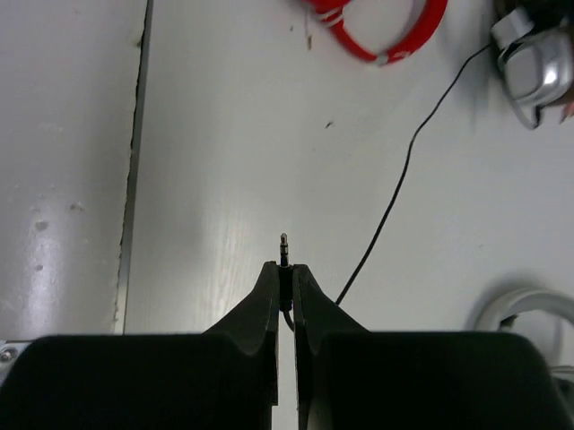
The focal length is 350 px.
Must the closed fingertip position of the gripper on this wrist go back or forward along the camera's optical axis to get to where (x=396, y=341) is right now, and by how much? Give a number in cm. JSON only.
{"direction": "back", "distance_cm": 11.5}

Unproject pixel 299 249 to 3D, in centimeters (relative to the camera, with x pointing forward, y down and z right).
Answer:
(38.9, 3.3, 0.6)

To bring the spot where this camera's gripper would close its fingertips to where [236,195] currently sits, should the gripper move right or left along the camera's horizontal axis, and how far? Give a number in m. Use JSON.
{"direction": "left", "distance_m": 0.057}

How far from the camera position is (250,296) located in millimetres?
103

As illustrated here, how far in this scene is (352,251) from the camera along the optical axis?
1.339 feet

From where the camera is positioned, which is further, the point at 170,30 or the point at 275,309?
the point at 170,30

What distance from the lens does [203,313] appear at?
361 mm

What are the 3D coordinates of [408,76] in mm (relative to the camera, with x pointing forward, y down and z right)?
(425, -173, 139)

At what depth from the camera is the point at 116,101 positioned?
12.97 inches

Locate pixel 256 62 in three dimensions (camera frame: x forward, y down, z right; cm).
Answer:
(37.1, -16.6, -4.0)

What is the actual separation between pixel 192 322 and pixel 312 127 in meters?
0.243

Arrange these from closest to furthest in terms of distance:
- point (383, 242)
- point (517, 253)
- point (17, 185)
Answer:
point (17, 185) → point (383, 242) → point (517, 253)

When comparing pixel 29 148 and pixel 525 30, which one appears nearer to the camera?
pixel 29 148

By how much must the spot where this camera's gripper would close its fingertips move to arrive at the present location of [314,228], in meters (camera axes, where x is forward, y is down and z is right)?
(0.245, -0.011, 0.026)

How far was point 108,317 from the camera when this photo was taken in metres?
0.333

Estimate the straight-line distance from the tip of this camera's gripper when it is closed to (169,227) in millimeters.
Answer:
234

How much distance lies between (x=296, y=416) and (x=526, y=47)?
451 mm

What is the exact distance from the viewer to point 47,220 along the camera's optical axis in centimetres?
31.5

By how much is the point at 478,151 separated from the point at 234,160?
318mm

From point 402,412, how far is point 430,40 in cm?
49.5

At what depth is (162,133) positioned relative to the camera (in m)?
0.346

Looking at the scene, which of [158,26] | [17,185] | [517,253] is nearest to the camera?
[17,185]

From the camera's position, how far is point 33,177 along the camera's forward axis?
311 mm

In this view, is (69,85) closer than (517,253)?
Yes

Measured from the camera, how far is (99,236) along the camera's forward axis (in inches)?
12.92

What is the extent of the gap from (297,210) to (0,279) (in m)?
0.280

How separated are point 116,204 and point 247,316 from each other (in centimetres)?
29.1
